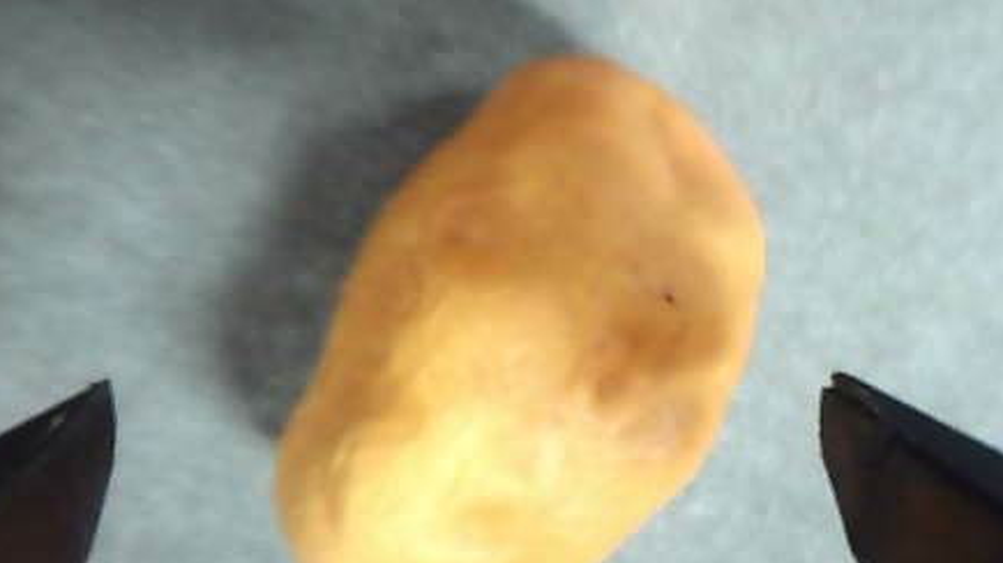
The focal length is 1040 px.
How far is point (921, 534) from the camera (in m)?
0.11
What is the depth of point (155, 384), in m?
0.19
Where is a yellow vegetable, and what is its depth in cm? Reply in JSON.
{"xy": [538, 344], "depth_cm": 14.3}
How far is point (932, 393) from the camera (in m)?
0.21
